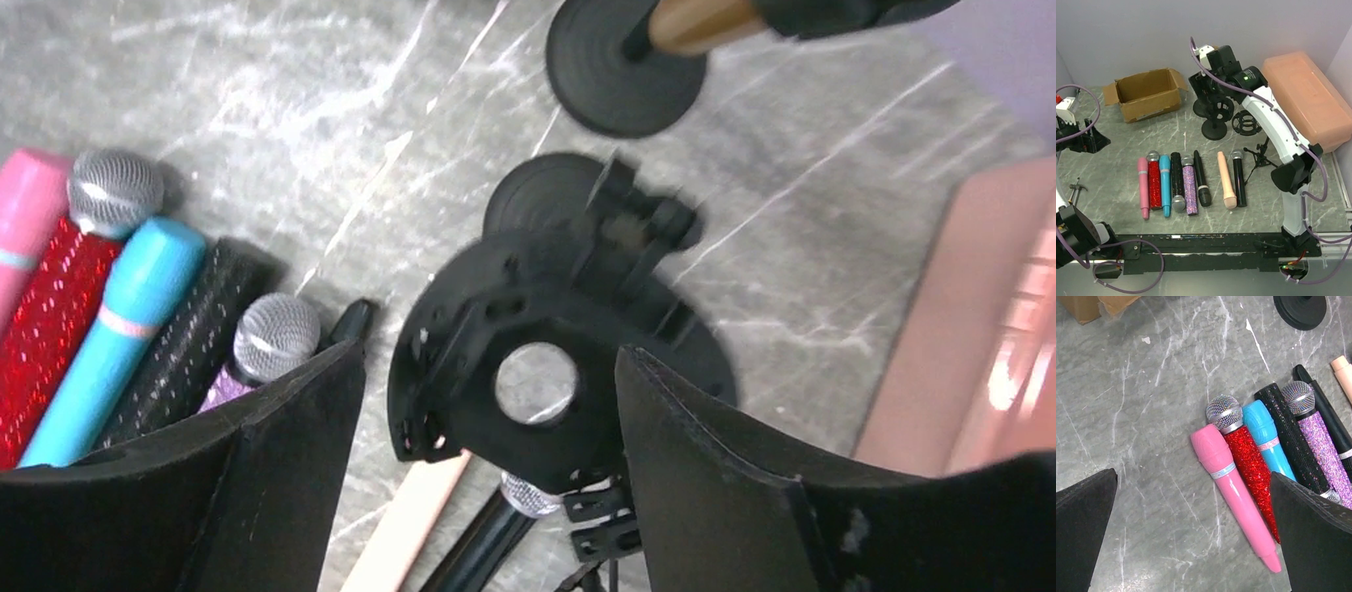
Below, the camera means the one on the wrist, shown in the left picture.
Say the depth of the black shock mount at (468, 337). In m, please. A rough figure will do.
0.18 metres.
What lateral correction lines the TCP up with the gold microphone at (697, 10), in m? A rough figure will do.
0.07 metres right.
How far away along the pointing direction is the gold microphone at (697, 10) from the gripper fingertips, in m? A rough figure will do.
0.12 metres.
